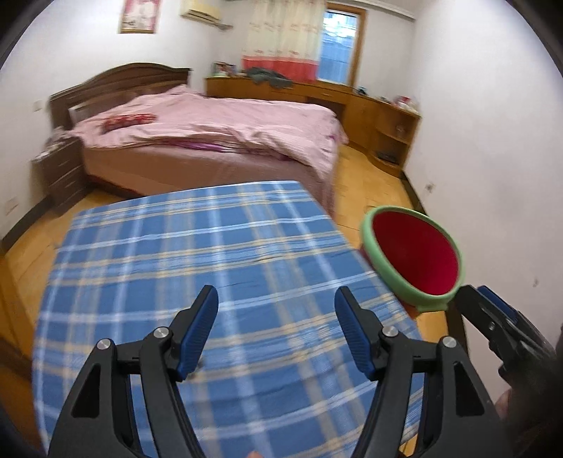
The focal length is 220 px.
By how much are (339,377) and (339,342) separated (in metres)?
0.045

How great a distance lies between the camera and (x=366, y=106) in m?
2.371

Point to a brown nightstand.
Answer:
(60, 169)

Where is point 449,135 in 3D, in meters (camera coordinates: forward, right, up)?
(1.154, 1.322, 0.752)

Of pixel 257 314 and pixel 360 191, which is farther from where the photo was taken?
pixel 360 191

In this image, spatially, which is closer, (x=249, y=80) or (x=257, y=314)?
(x=257, y=314)

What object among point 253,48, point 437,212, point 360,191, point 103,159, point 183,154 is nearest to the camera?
point 183,154

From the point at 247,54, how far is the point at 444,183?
3.393 m

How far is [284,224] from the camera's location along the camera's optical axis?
0.393 m

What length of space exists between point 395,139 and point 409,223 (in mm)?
2247

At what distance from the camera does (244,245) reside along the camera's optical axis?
340mm

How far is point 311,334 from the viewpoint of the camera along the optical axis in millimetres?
236

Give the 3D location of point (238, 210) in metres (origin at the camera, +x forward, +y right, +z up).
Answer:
(0.410, -0.078, 0.042)

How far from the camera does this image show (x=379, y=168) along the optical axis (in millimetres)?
2356

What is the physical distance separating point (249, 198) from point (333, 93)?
9.608 ft

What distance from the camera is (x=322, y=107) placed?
191.4cm

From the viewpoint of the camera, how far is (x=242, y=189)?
473 mm

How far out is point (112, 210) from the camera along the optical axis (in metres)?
0.369
